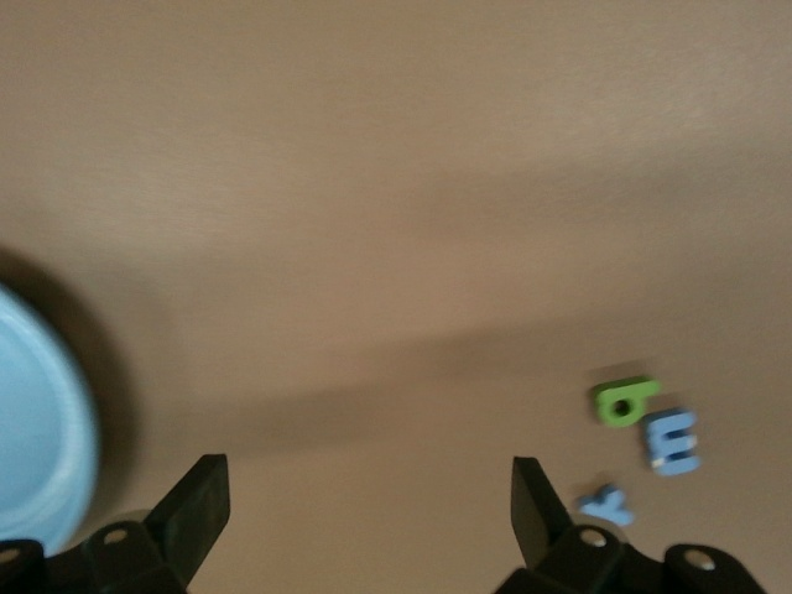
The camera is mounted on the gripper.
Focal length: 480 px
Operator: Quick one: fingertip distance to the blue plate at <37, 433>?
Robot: The blue plate at <37, 433> is 21.4 cm away.
